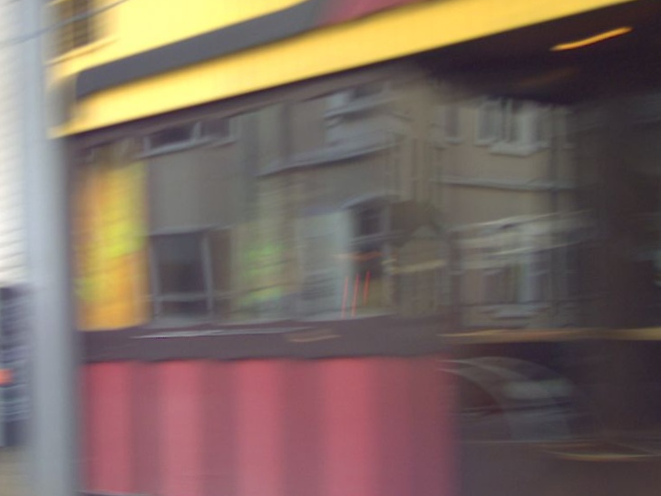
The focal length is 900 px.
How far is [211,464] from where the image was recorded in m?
5.16

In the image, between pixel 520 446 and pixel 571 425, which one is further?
pixel 571 425

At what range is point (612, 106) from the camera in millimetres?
5124

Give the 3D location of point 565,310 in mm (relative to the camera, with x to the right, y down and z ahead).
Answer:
(1346, 382, 5885)

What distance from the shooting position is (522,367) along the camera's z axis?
5872mm

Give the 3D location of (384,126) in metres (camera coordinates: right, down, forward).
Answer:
(0.25, -0.58, 4.79)

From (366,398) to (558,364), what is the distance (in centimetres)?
154

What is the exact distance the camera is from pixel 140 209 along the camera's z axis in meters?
5.43

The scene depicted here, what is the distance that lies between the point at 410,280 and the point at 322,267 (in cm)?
95

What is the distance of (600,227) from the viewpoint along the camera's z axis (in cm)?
511

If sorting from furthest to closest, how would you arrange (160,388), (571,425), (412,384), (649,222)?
(571,425) > (160,388) > (649,222) > (412,384)

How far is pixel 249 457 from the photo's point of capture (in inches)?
200

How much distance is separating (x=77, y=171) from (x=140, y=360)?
4.27ft

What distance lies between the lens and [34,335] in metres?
5.63

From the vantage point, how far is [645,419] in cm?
500

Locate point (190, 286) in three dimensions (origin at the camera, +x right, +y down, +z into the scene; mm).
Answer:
(-994, 261, 6561)

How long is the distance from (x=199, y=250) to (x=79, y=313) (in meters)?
1.06

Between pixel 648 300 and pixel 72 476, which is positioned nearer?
pixel 648 300

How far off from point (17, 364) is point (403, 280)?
2583 millimetres

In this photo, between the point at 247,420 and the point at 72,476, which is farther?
the point at 72,476

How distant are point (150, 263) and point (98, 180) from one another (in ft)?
2.12

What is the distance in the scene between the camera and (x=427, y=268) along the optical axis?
483cm

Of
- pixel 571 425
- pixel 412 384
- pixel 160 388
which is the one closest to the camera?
pixel 412 384
